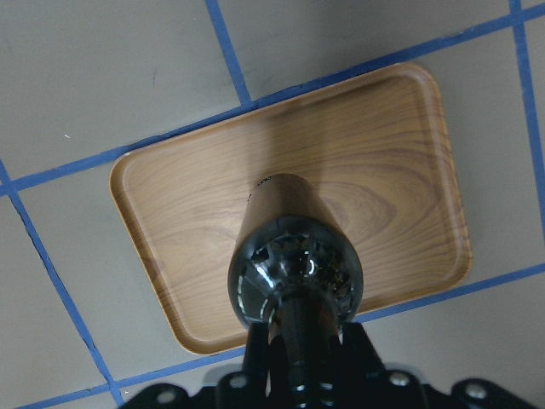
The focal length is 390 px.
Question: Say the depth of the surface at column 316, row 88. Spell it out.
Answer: thirty-five centimetres

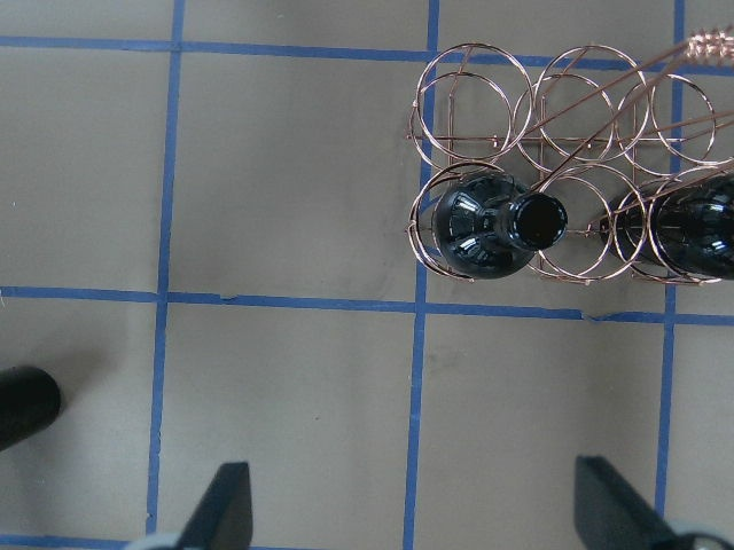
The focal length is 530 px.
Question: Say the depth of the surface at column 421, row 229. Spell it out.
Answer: fifty centimetres

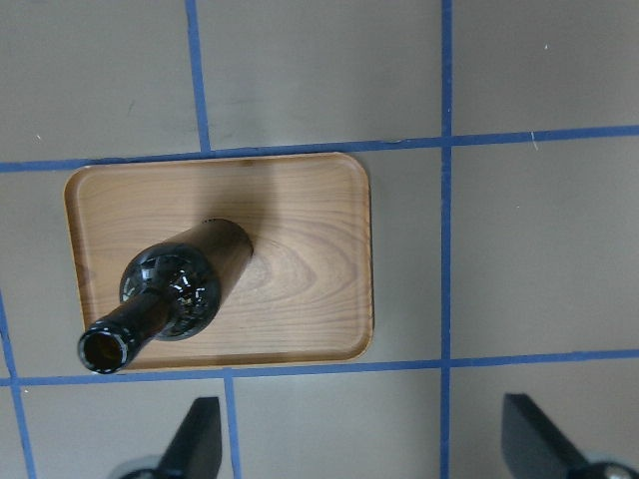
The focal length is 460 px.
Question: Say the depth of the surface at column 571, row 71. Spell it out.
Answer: forty-five centimetres

